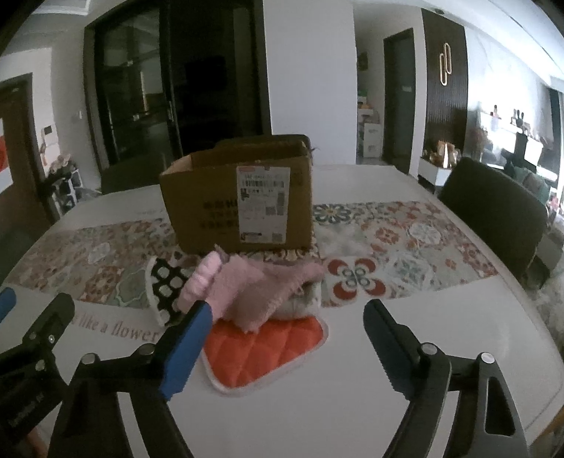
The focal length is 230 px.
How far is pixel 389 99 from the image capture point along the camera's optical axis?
289.2cm

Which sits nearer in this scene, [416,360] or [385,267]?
[416,360]

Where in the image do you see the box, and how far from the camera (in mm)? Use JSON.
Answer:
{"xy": [240, 207], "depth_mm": 339}

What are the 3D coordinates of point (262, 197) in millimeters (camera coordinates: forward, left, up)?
(331, 28, 46)

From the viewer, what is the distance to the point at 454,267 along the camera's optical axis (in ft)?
1.007

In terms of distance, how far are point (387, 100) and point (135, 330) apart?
390.1cm

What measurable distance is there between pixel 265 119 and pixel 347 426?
1582 millimetres

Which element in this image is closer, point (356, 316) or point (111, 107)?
point (356, 316)

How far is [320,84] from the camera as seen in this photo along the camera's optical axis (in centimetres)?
129.2

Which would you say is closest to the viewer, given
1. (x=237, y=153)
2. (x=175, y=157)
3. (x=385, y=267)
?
(x=385, y=267)

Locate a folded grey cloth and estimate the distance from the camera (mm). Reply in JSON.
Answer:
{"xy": [303, 300], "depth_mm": 255}

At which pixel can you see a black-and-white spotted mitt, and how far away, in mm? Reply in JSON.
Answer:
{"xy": [166, 285], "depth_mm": 268}

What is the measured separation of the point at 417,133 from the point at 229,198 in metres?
2.819

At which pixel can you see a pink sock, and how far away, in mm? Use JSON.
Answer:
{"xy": [254, 292], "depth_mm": 254}

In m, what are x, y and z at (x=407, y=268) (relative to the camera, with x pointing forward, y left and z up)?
(0.321, -0.200, -0.061)

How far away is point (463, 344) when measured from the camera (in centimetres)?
19.1

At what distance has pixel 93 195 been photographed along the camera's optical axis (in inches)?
60.01

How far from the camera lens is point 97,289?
0.316 metres

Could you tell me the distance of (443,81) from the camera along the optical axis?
1671mm

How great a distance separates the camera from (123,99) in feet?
4.376

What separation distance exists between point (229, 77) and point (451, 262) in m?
1.731
